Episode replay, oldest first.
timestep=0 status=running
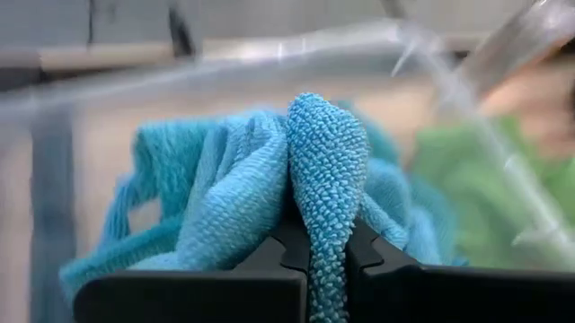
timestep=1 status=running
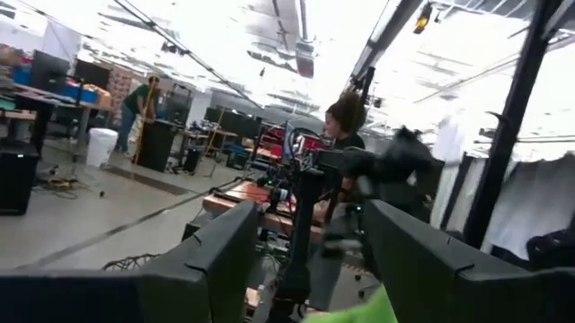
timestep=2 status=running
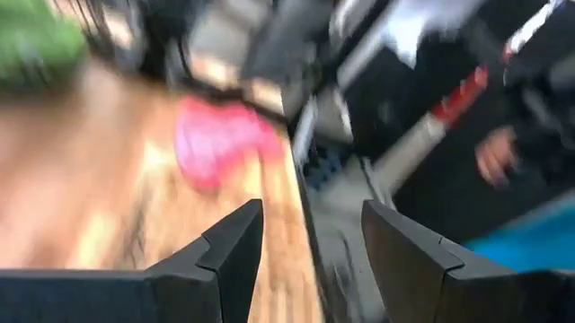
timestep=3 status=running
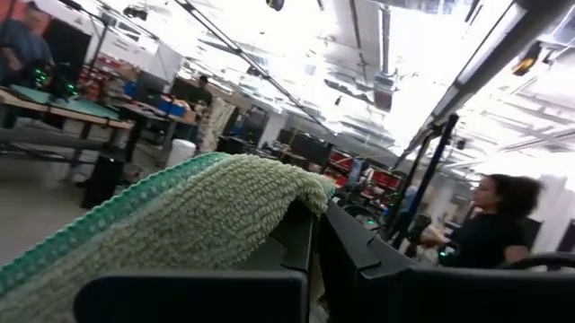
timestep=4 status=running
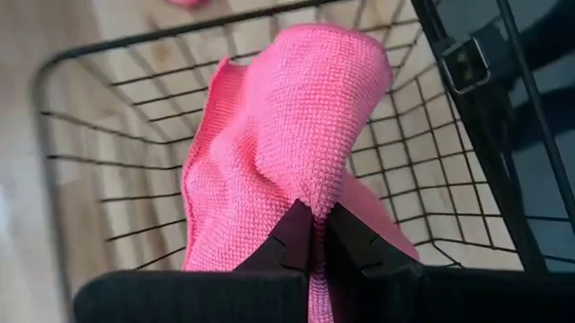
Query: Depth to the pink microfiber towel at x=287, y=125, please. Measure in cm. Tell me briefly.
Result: About 11.0 centimetres from the camera.
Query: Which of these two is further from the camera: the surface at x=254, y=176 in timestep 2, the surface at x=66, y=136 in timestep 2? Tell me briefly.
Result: The more distant is the surface at x=254, y=176 in timestep 2.
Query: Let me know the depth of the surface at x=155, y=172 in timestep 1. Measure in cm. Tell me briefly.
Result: It's about 547.0 centimetres away.
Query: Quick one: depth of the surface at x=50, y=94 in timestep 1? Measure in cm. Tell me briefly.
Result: Looks like 357.0 centimetres.
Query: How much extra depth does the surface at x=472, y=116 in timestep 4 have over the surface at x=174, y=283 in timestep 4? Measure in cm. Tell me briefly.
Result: The surface at x=472, y=116 in timestep 4 is 26.1 centimetres farther back.
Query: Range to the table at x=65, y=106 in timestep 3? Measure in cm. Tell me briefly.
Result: Roughly 281.4 centimetres.
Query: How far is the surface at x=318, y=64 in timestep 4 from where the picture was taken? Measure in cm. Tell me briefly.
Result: That's 11.1 centimetres.
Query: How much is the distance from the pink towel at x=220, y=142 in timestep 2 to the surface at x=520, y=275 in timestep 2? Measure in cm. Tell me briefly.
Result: Around 60.1 centimetres, point to point.
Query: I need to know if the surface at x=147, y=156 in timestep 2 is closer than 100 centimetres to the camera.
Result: yes
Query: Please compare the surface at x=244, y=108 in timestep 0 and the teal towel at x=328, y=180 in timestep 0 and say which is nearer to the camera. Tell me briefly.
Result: the teal towel at x=328, y=180 in timestep 0
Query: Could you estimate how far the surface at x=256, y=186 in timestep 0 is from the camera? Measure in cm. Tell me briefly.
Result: The surface at x=256, y=186 in timestep 0 sits about 8.2 centimetres away.
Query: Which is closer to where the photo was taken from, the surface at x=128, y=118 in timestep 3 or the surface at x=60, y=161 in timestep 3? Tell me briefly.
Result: The surface at x=60, y=161 in timestep 3 sits closer.
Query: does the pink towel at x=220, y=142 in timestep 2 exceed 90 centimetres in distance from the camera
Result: no
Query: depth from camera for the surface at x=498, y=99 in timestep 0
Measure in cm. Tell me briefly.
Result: Approximately 40.2 centimetres.
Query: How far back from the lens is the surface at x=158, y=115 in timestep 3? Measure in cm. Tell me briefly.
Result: Depth: 418.0 centimetres.
